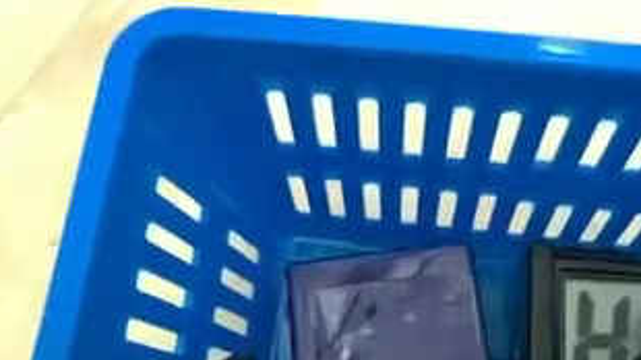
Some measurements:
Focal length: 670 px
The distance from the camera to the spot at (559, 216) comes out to 0.13 m.
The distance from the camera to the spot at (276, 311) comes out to 0.15 m.
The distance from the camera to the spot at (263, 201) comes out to 0.14 m.
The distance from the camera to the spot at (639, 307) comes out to 0.12 m.
